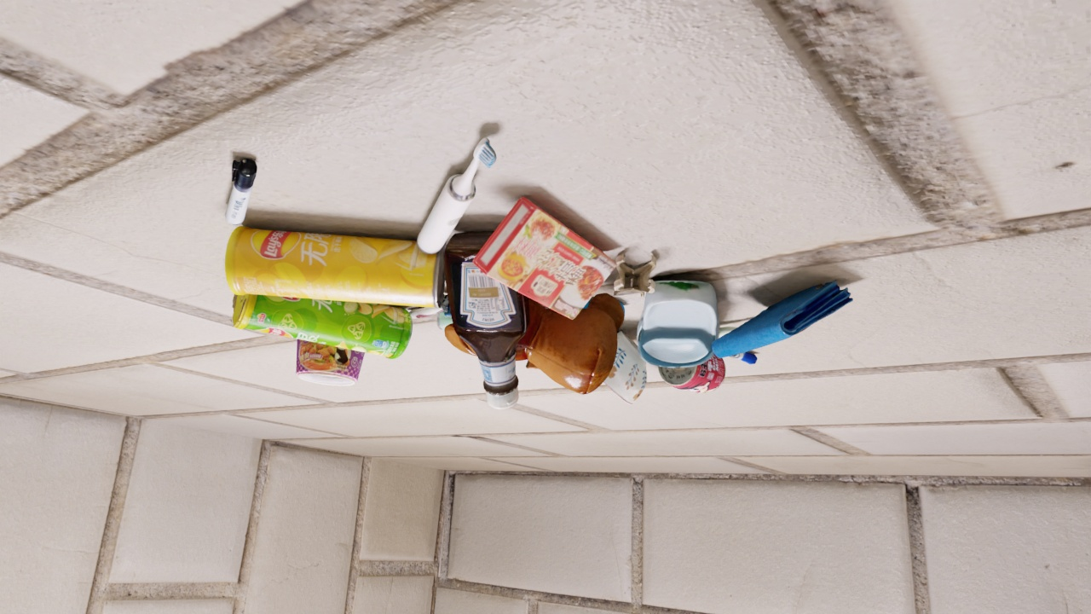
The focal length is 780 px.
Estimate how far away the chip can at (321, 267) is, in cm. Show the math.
Edges: (225, 258), (439, 275)
True size across the view: about 22.1 cm
Apparent size = sqrt((439 - 225)^2 + (275 - 258)^2) = 215 px
Distance = focal length * true size / apparent size = 780 * 22.1 / 215 = 80.2 cm
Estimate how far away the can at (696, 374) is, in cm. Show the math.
Edges: (662, 378), (725, 365)
True size across the view: about 9.1 cm
Apparent size = sqrt((725 - 662)^2 + (378 - 365)^2) = 64 px
Distance = focal length * true size / apparent size = 780 * 9.1 / 64 = 110.9 cm
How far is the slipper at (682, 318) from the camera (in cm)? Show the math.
Edges: (678, 280), (678, 367)
True size across the view: about 10.5 cm
Apparent size = 367 - 280 = 87 px
Distance = focal length * true size / apparent size = 780 * 10.5 / 87 = 94.1 cm
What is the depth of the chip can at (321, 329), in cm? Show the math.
Edges: (233, 313), (411, 334)
True size across the view: about 22.9 cm
Apparent size = sqrt((411 - 233)^2 + (334 - 313)^2) = 179 px
Distance = focal length * true size / apparent size = 780 * 22.9 / 179 = 99.8 cm
